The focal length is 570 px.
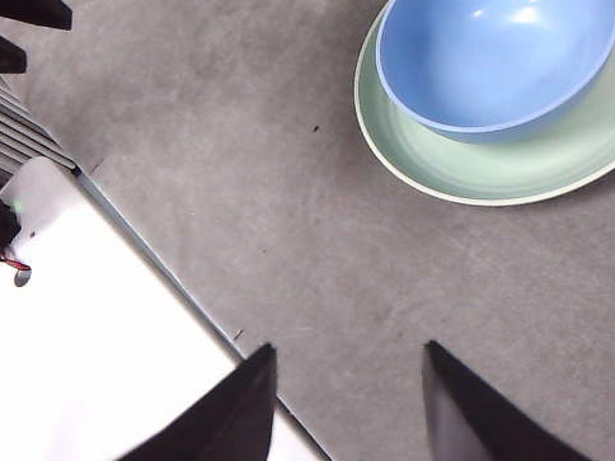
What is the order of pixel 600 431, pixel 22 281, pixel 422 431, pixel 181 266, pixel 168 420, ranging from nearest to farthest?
pixel 600 431 < pixel 422 431 < pixel 168 420 < pixel 181 266 < pixel 22 281

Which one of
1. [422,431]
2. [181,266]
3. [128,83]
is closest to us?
[422,431]

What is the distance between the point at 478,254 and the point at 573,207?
2.37 inches

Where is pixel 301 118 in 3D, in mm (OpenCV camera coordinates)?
(-4, -85, 434)

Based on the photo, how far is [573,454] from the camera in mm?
77

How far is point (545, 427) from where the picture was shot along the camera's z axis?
291mm

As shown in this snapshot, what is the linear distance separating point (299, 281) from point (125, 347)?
14.2cm

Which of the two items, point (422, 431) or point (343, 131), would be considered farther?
point (343, 131)

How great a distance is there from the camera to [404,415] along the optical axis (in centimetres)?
32.6

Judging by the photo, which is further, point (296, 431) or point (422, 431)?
point (296, 431)

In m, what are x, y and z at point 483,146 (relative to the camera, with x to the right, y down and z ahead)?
(0.111, -0.053, 0.355)

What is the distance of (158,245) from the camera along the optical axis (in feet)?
1.49

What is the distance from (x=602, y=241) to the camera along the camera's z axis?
1.011 feet

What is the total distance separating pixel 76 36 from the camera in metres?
0.60

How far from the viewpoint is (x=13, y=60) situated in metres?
0.24

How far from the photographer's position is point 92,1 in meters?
0.61

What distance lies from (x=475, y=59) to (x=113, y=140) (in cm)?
31.9

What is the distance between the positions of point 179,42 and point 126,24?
0.08 meters

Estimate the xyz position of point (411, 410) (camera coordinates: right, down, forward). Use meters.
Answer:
(0.059, 0.103, 0.325)

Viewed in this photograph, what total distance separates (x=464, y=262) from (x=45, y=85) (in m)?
0.47

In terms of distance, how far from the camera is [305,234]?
39.8cm

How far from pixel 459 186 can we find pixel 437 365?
25.5 cm

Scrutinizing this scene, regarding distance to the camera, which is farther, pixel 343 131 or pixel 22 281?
pixel 22 281
